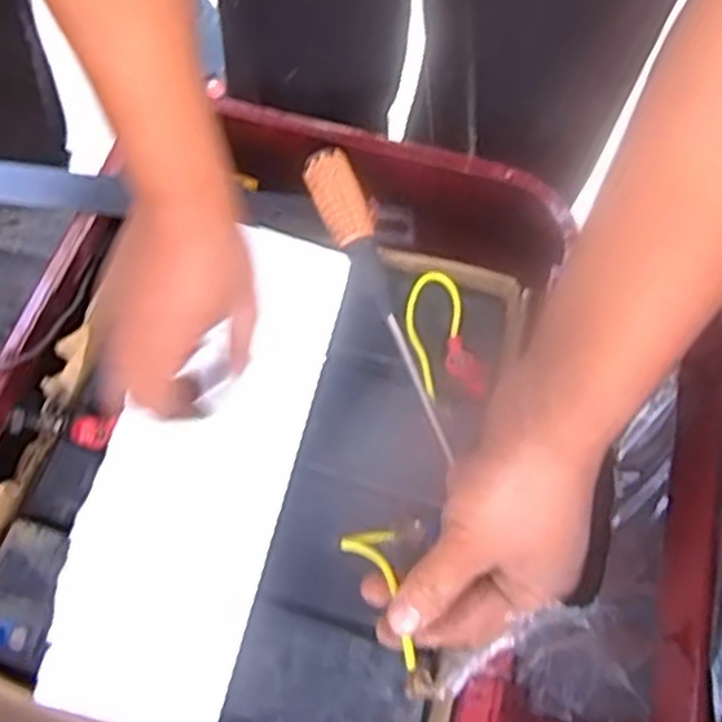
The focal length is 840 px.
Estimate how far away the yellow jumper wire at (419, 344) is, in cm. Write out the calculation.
Edge pixels: (432, 268), (432, 395)
Actual size ~ 8.6 cm
Size in the image = 395 - 268 = 127 px
Distance = focal length * actual size / size in the image = 840 * 8.6 / 127 = 56.9 cm
